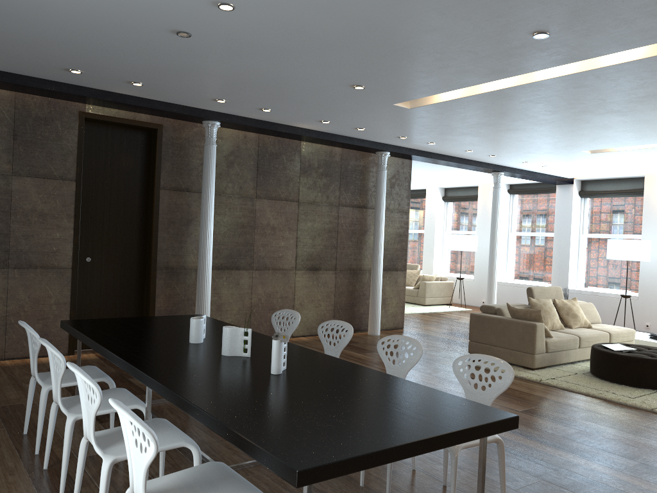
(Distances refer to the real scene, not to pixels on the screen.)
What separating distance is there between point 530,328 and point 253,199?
157 inches

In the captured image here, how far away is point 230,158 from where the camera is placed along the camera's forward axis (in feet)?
25.2

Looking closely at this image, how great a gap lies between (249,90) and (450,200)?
995 cm

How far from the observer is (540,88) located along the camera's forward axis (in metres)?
5.36

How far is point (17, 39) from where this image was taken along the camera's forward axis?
15.3 ft

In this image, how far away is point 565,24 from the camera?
12.5 ft

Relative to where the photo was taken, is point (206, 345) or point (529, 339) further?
point (529, 339)

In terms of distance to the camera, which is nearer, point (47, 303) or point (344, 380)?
point (344, 380)

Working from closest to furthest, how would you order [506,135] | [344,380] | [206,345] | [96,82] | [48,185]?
[344,380], [206,345], [96,82], [48,185], [506,135]

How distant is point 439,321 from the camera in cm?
1099

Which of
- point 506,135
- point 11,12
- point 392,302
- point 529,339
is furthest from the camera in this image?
point 392,302

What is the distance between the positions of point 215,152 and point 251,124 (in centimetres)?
59

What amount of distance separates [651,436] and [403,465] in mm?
2308

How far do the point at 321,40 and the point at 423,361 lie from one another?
4296 mm

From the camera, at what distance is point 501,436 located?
4.46 m

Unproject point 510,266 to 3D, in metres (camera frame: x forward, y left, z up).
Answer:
(13.60, -4.35, -0.47)

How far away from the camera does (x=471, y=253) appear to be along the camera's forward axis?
14536 mm

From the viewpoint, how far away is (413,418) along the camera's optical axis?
7.97ft

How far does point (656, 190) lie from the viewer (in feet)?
35.2

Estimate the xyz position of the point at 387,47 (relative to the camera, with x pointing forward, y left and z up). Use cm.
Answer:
(445, -46, 155)

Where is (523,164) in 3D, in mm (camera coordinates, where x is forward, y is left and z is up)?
(10215, -3496, 1480)

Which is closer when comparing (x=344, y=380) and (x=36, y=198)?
(x=344, y=380)

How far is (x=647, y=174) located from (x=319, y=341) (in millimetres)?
7301
